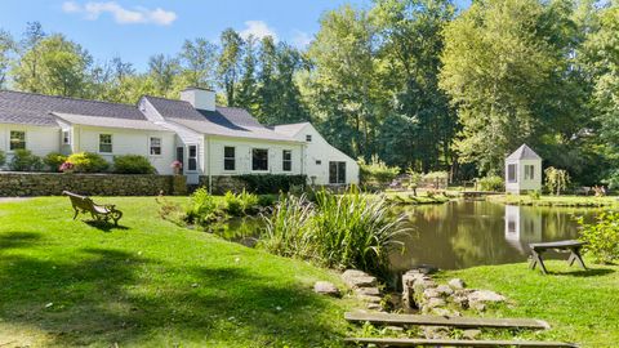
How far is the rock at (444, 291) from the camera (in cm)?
608.2
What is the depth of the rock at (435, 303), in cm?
566.4
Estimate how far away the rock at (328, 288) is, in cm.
564.8
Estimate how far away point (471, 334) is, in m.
4.36
